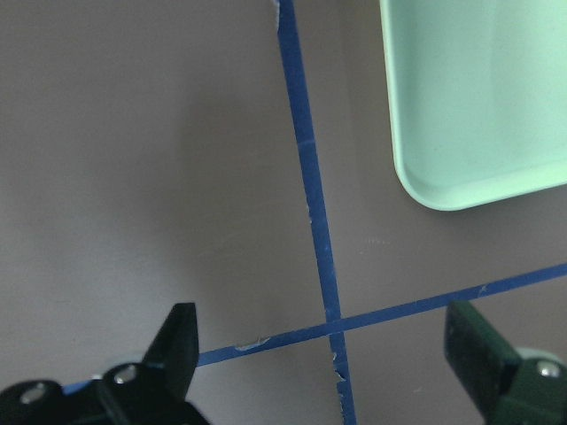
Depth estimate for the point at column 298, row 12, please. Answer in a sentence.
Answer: It's 194 millimeters away.
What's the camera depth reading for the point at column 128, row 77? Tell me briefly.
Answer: Roughly 193 millimeters from the viewpoint.
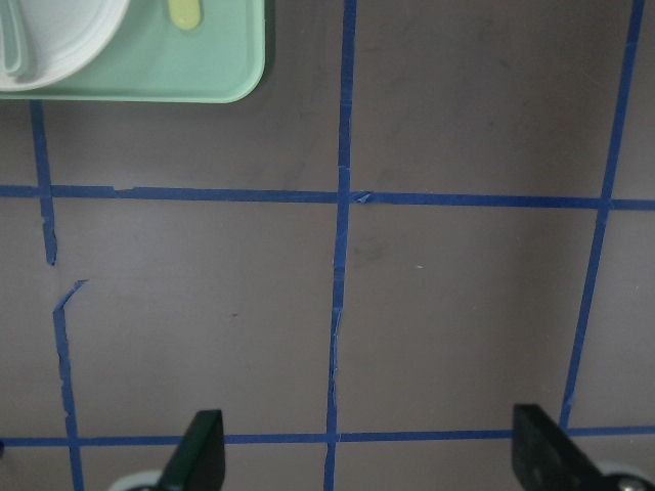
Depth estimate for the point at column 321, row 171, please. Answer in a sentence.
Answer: It's 396 millimeters away.
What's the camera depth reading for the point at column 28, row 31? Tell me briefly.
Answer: Roughly 340 millimeters from the viewpoint.
